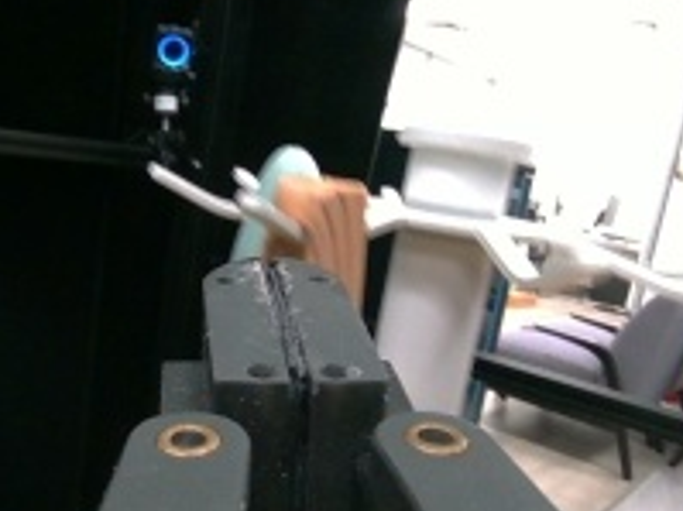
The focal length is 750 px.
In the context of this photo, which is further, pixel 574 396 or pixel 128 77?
pixel 128 77

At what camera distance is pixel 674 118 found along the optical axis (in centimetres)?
458.8

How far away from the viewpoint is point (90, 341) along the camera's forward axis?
52.26 inches

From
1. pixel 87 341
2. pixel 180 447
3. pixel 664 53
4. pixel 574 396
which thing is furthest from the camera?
pixel 664 53

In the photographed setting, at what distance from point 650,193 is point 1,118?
13.752 ft

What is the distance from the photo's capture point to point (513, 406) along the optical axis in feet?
12.822

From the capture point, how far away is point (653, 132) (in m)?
4.635

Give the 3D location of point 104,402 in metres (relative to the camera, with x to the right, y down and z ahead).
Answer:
(-0.458, 0.286, 1.383)

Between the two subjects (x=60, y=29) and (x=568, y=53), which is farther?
(x=568, y=53)

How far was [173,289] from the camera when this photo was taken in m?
1.343

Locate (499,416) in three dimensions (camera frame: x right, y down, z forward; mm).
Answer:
(741, 780, 3697)

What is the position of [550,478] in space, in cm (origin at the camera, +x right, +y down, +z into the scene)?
(79.9, 87.1, 300.3)

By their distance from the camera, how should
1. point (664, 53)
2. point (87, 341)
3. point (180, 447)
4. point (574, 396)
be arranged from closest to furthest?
point (180, 447), point (574, 396), point (87, 341), point (664, 53)

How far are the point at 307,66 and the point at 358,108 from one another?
0.130 metres

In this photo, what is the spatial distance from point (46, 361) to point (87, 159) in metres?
0.370

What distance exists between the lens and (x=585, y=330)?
3.463m

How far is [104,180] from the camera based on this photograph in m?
1.312

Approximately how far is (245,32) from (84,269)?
21.34 inches

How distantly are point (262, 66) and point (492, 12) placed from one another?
3.881m

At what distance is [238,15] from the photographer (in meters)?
1.412

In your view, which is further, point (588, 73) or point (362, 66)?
point (588, 73)

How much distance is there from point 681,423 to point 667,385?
2.469m

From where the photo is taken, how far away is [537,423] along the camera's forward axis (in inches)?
144.93
